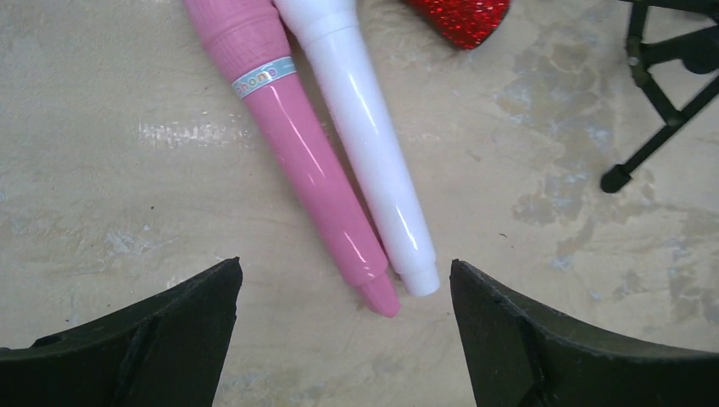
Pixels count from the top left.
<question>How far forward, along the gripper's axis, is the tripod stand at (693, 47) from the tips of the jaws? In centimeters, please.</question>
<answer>11.8 centimeters</answer>
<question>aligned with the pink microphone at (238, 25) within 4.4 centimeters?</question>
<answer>No</answer>
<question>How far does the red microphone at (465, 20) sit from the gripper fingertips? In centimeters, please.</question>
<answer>16.2 centimeters</answer>
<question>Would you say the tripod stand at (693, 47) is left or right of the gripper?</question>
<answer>Right</answer>
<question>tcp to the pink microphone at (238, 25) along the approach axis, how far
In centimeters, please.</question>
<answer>10.8 centimeters</answer>
